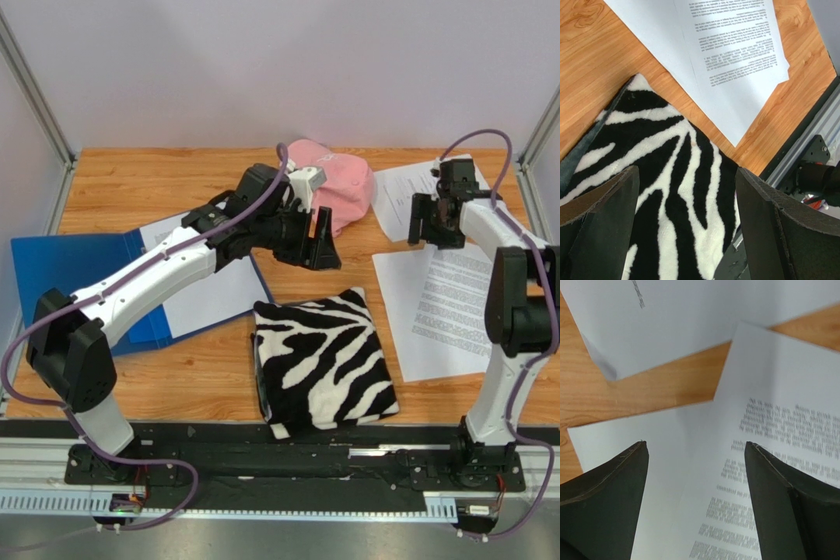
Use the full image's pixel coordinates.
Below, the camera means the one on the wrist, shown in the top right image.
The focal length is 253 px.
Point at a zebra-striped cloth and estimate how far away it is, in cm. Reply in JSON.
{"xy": [669, 134], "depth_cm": 31.7}
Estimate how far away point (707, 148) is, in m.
0.357
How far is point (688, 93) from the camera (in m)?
0.382
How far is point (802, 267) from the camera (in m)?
0.063
